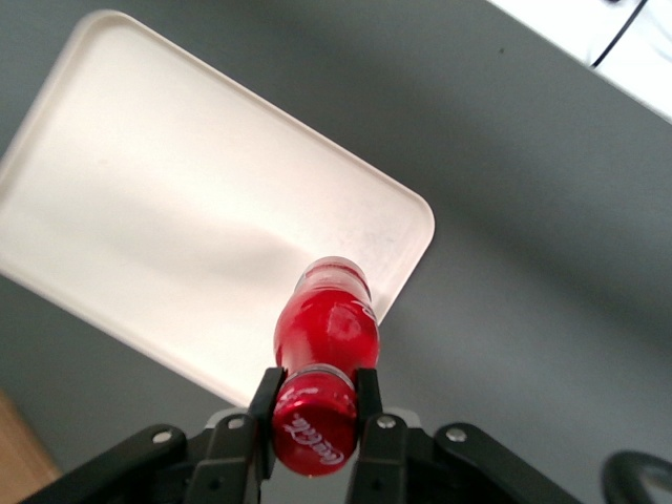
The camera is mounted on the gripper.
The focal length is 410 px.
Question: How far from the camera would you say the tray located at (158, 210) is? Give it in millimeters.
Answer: Around 392 millimeters.

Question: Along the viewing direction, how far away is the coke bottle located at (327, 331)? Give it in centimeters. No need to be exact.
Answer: Somewhere near 16 centimeters.

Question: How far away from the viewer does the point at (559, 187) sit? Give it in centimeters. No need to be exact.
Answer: 41 centimeters, roughly.

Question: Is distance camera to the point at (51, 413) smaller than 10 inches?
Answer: no

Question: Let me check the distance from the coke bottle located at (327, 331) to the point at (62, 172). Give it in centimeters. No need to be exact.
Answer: Looks like 36 centimeters.

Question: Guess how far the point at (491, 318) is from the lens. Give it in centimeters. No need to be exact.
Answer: About 42 centimeters.

